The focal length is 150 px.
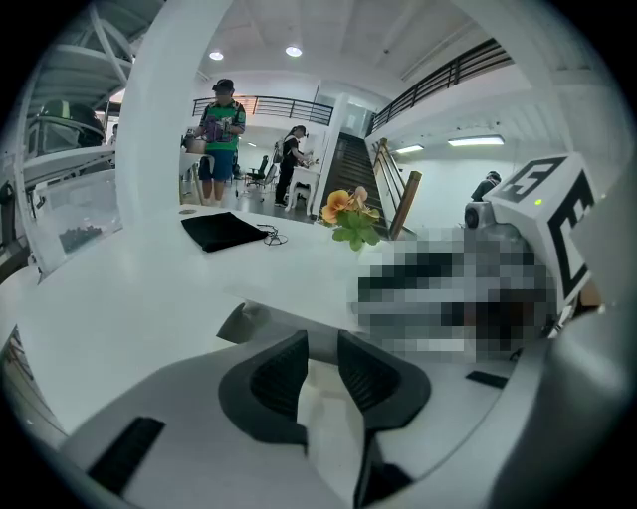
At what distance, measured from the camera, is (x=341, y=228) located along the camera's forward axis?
9.49 inches

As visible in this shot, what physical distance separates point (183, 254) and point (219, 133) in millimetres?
1860

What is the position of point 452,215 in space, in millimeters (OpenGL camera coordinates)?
(2671, 843, -2422)

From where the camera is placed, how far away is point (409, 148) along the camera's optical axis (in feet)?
10.163

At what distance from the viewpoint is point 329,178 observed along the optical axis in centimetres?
209.8

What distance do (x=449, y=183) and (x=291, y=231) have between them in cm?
386.5

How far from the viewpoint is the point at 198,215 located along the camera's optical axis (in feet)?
1.183

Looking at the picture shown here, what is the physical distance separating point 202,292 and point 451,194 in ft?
12.935

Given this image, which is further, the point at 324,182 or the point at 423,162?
the point at 423,162

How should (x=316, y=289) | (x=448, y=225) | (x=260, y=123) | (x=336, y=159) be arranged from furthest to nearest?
(x=260, y=123), (x=448, y=225), (x=336, y=159), (x=316, y=289)

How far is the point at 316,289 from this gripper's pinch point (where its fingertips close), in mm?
109

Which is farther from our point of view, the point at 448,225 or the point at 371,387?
the point at 448,225

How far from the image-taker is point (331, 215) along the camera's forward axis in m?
0.238

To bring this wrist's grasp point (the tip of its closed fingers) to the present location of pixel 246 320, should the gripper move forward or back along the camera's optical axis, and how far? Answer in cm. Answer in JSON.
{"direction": "forward", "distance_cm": 3.4}

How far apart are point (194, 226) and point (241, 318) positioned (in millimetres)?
283

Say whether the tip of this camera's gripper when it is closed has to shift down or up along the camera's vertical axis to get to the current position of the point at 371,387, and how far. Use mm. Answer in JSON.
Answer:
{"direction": "down", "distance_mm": 20}

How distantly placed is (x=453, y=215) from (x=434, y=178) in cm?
115.8

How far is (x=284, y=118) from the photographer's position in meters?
3.957

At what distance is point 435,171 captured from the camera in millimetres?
2846

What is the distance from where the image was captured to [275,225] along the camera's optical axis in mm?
422

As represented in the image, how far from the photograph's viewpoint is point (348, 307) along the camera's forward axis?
7.84 inches

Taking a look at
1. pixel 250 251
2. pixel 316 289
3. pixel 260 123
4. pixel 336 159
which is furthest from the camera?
pixel 260 123

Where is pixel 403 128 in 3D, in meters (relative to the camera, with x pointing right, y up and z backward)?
(1.921, 2.967, -2.591)

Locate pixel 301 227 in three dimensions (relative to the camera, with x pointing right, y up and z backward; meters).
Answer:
(-0.060, 0.092, -0.460)

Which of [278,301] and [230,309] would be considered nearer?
[230,309]

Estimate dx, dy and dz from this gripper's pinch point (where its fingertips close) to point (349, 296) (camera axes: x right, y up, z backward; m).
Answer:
(0.036, -0.007, -0.111)

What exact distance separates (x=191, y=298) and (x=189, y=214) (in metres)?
0.364
